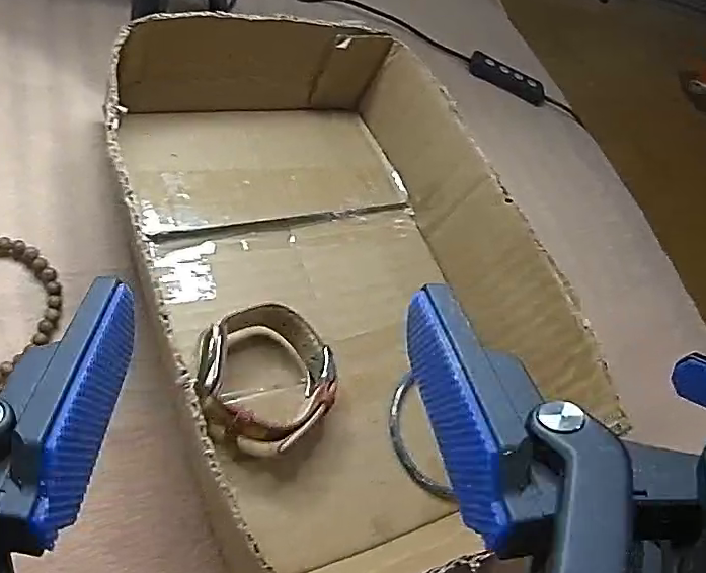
Find which of pixel [144, 206] and pixel [265, 546] lies farther from the camera. Tell me briefly.
I'd go with pixel [144, 206].

Find which of pixel [213, 400] and pixel [76, 381] lies farther from the camera. Tell me briefly.
I'd go with pixel [213, 400].

Find which of pixel [592, 43] and pixel [73, 373] lies farther from the camera. Tell me briefly.
I'd go with pixel [592, 43].

How far off is pixel [276, 344] from whoever took this picture? Tell me briefly.
I'd estimate 0.277 m.

How far are pixel [592, 43] and pixel [276, 344] from each other? Tell me briefly.
Close to 1.475 m.

How far apart are pixel [73, 373] and pixel [213, 400] in real space, point to point? Tell me briefly.
It's about 0.144 m.

